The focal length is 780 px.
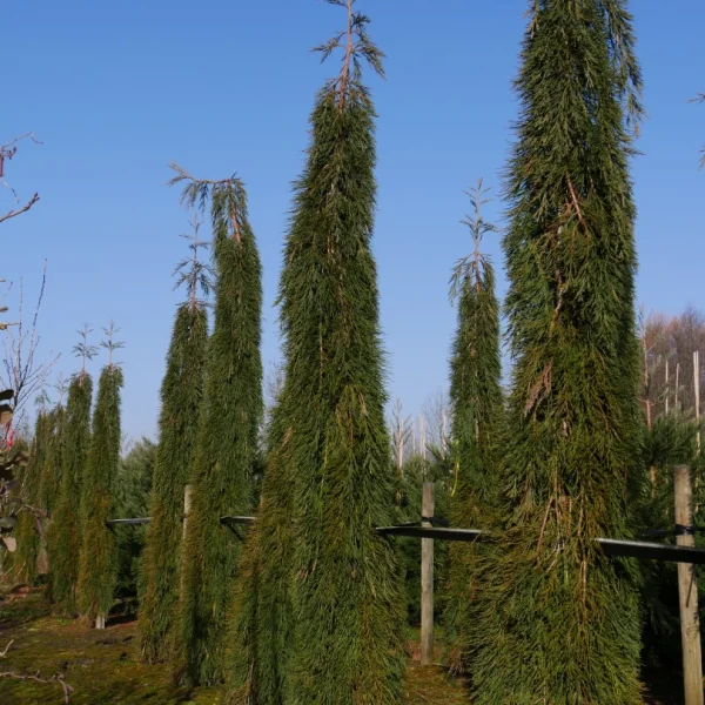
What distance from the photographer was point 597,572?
12.3ft

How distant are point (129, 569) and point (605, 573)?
12.0 meters

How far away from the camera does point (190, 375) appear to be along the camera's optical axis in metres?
10.2

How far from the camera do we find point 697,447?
30.4 feet

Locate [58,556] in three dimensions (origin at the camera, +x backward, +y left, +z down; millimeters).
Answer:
(-14289, 5407, 3745)

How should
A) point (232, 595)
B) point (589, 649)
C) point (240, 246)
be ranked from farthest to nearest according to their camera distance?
point (240, 246)
point (232, 595)
point (589, 649)

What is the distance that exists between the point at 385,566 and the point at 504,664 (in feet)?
4.89

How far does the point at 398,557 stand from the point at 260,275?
4087 millimetres

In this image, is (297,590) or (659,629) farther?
(659,629)

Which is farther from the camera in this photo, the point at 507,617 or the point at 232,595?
the point at 232,595

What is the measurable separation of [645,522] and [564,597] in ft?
14.6

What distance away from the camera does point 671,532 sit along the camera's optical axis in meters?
6.06

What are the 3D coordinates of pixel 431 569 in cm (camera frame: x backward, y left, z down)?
(-903, -92, 252)

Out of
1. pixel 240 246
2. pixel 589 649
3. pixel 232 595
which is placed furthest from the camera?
pixel 240 246

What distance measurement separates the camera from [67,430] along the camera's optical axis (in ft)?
51.2

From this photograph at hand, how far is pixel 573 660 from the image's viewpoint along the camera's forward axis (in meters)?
3.67

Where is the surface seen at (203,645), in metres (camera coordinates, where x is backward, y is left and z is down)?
(-8.16, 1.56, 3.07)

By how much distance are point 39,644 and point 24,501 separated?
10913 millimetres

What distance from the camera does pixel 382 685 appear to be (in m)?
5.00

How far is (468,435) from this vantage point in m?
9.01

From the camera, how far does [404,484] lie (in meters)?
11.7

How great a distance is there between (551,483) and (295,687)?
2497 mm

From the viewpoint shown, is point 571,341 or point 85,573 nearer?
point 571,341
